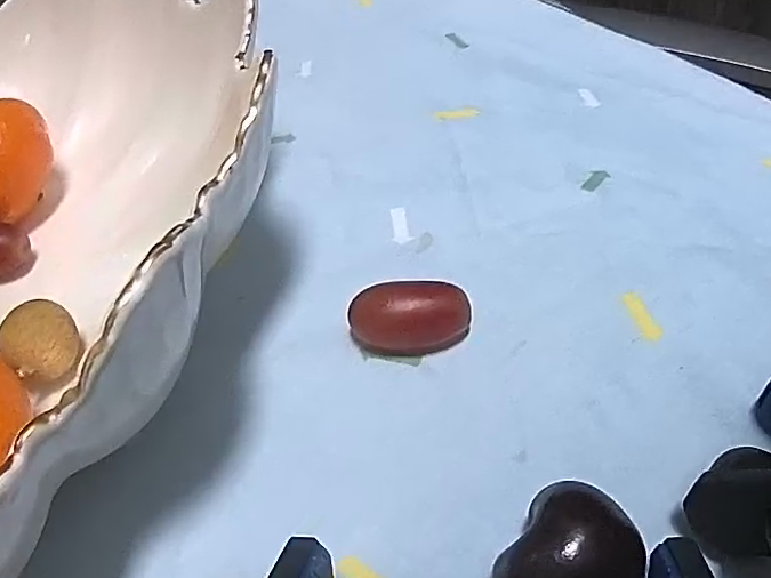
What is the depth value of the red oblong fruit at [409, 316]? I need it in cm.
Approximately 17.0 cm
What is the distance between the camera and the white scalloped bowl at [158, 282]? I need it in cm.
Approximately 10.2 cm
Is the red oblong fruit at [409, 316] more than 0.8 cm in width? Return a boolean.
True
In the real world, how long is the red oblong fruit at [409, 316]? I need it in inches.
Approximately 1.2 in
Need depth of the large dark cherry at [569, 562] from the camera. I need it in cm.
Approximately 12.4 cm
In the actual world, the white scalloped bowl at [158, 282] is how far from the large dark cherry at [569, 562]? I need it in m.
Approximately 0.086 m
